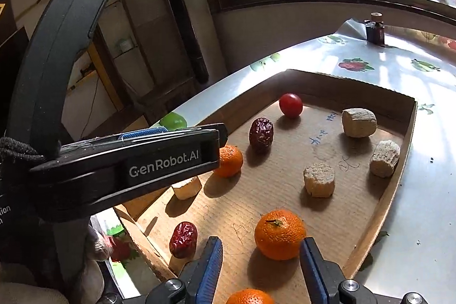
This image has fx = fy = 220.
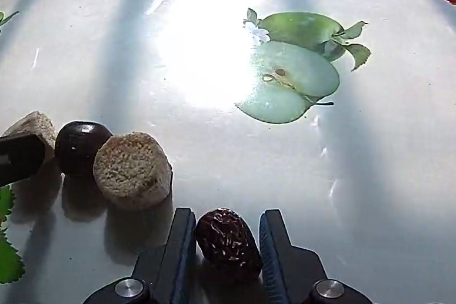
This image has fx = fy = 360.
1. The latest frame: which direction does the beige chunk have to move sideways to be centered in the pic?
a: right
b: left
a
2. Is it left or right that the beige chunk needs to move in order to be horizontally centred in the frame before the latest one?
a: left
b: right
a
